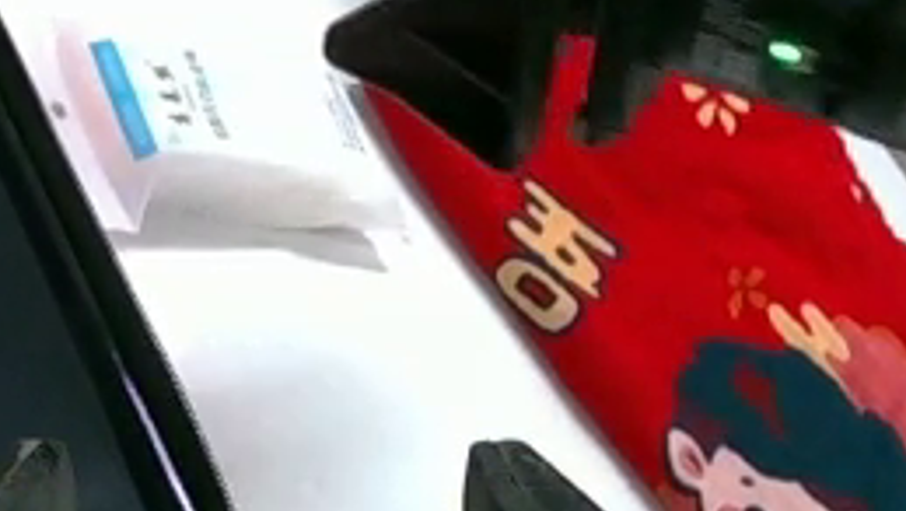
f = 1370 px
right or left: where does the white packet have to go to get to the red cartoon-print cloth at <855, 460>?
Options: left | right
right

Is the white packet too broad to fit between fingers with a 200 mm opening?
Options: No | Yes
No

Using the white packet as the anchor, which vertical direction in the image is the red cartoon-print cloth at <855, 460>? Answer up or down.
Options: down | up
down

